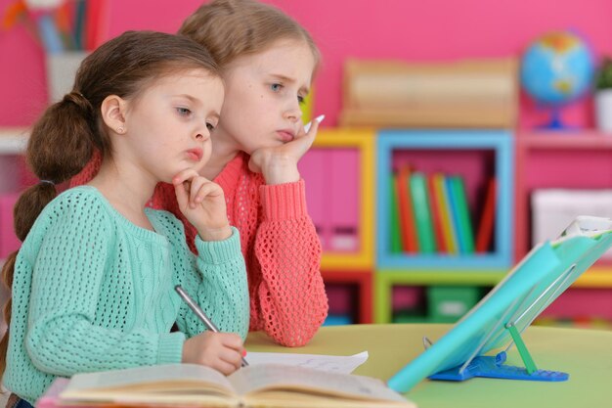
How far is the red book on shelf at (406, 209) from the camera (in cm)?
313.1
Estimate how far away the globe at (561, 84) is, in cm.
321.7
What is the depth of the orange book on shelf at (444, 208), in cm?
311.7
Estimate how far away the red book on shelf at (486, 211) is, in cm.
315.8
